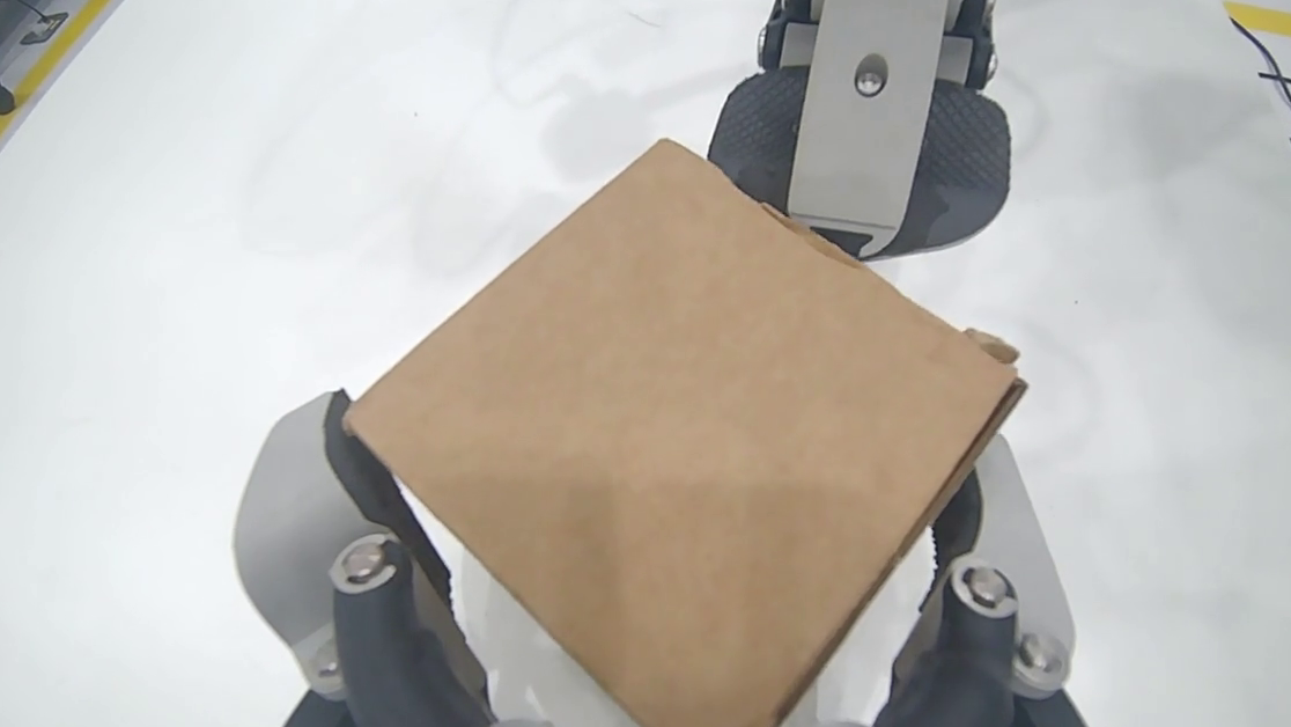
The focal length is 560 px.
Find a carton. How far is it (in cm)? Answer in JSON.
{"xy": [688, 460], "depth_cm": 8.5}
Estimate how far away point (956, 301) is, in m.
0.193
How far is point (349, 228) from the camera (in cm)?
20.6
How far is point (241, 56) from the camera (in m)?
0.248
